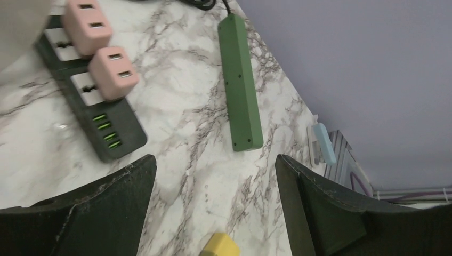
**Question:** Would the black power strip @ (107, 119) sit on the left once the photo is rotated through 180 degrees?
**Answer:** no

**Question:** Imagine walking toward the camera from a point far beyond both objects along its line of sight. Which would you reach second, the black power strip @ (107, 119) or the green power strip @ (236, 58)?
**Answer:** the black power strip

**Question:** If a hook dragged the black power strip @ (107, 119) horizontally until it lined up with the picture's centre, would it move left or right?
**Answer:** right

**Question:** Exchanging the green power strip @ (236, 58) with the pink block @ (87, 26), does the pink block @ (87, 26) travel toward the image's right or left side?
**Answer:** right

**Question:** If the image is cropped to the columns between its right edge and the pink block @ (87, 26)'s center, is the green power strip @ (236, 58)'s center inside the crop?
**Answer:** yes

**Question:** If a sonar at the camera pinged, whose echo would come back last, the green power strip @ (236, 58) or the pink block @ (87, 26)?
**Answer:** the green power strip

